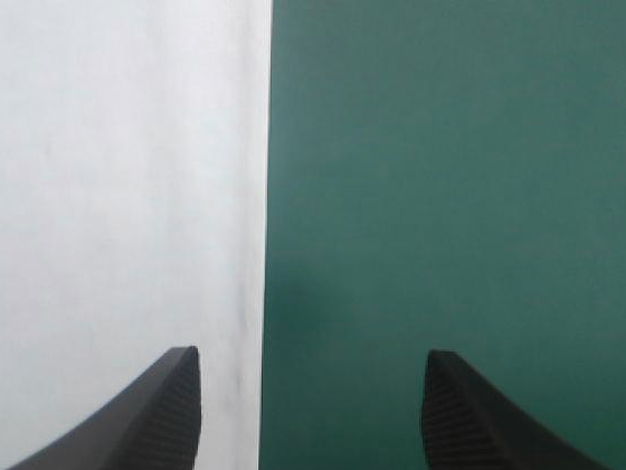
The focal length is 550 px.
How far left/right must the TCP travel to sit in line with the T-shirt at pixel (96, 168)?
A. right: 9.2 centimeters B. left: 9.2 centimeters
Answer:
B
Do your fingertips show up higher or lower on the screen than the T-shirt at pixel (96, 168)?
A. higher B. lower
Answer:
B
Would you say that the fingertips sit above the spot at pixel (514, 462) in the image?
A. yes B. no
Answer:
A
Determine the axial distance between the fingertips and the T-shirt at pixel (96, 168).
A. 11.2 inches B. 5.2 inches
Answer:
B
